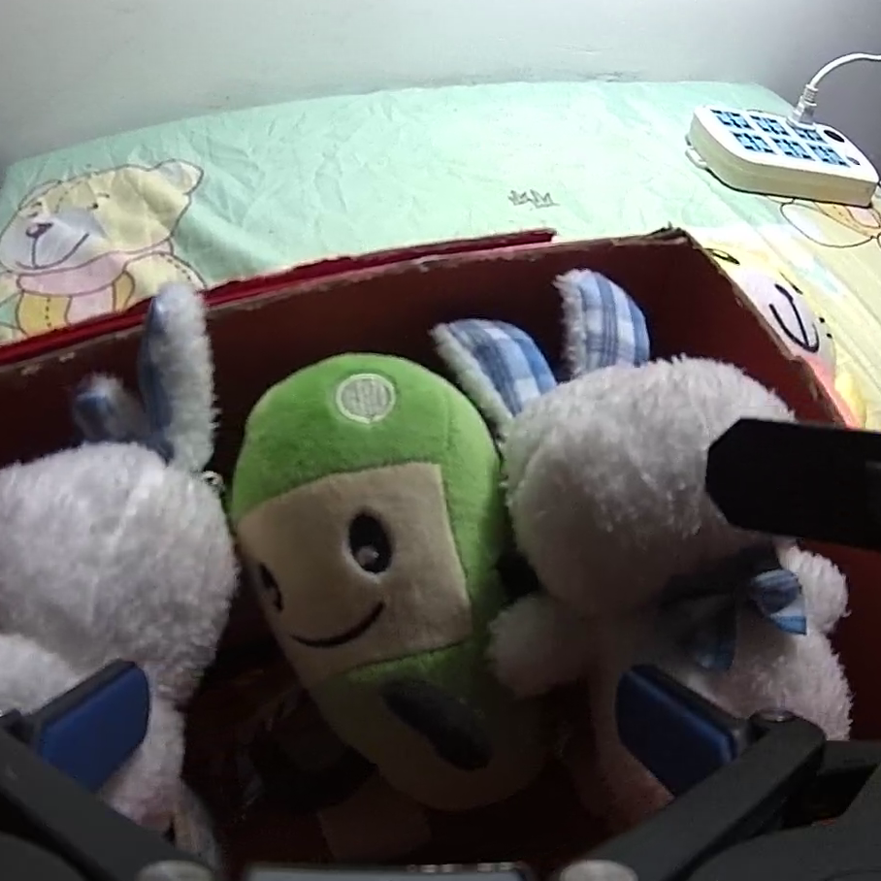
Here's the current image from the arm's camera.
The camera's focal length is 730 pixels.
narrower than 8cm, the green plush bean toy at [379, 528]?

yes

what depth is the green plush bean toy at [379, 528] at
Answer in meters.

roughly 0.173m

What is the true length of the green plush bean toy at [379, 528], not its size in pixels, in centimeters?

roughly 12.3cm

